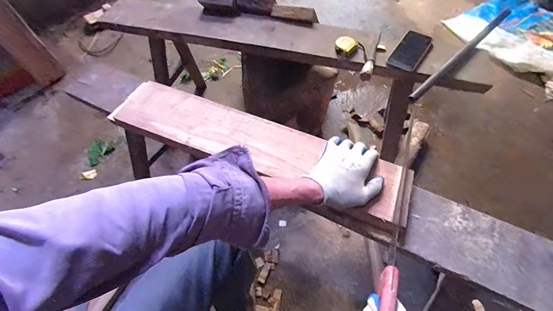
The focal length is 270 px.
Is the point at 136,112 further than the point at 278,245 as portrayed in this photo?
No

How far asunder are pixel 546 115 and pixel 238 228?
4.851 feet

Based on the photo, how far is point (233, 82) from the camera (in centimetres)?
137.7

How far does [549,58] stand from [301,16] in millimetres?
1279

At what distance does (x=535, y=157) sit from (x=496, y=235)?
36.18 inches

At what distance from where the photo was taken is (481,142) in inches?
46.69

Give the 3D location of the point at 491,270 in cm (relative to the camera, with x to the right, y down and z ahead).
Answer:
(35.2, 18.8, 44.3)

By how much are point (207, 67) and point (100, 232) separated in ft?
4.576

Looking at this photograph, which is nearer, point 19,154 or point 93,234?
point 93,234

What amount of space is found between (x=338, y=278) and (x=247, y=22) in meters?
0.893

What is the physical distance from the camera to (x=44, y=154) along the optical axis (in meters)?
1.313

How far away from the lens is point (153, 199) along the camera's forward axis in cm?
29.1

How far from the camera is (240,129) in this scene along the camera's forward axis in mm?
587

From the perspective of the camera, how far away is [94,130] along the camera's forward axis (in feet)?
4.395

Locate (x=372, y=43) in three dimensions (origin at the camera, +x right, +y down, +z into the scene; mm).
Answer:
(274, -320, 773)

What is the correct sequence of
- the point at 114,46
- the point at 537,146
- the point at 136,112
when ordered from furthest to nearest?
the point at 114,46
the point at 537,146
the point at 136,112

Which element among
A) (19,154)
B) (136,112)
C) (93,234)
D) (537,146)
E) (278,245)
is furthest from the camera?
(19,154)

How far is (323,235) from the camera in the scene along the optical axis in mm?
955

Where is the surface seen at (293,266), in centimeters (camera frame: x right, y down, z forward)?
(5.7, 37.4, 90.5)

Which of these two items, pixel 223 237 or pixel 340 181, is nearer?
pixel 223 237

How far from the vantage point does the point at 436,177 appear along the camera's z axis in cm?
108.9

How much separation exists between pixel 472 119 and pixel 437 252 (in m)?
1.059

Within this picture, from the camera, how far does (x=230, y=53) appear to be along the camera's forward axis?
1456 millimetres
